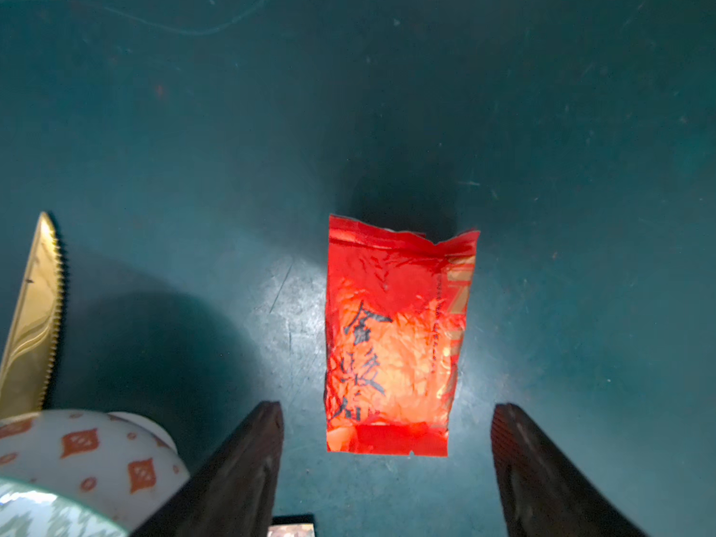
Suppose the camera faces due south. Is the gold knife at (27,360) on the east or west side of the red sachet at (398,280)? East
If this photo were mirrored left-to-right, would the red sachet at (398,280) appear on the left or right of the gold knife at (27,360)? Left
